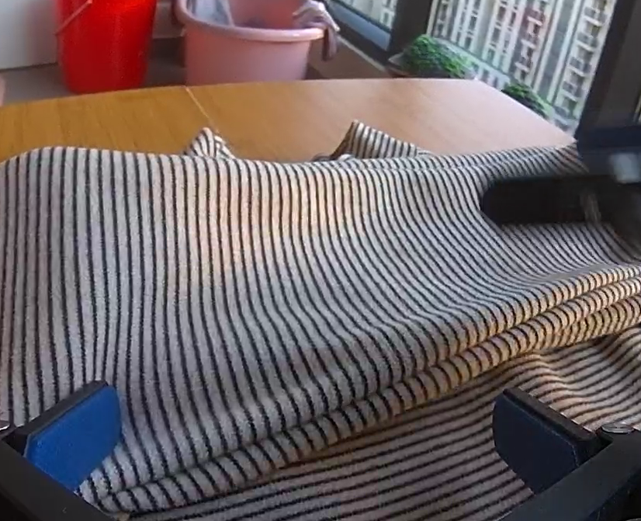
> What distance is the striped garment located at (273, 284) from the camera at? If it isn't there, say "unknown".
Roughly 163 mm from the viewpoint.
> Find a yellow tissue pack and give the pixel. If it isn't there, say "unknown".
unknown
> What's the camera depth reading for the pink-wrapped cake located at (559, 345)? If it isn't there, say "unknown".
unknown
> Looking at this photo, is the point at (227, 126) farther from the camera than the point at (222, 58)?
No.
